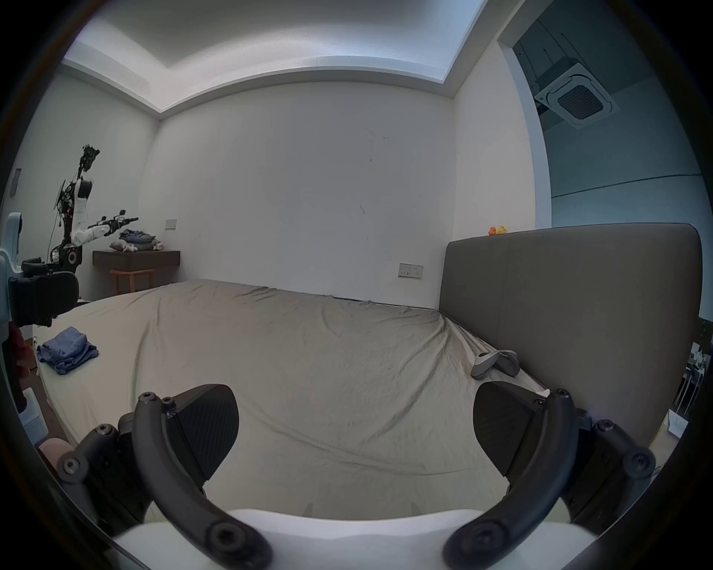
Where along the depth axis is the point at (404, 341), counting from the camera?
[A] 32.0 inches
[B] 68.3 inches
[A] 32.0 inches
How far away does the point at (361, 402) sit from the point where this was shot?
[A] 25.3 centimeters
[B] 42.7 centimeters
[B] 42.7 centimeters
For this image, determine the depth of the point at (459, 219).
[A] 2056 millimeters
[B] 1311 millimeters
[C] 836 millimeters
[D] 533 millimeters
[B] 1311 millimeters
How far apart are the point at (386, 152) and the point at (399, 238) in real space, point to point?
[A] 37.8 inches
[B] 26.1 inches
[B] 26.1 inches
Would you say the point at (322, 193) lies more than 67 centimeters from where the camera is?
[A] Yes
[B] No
[A] Yes
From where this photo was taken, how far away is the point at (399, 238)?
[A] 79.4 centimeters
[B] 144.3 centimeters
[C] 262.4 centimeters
[B] 144.3 centimeters
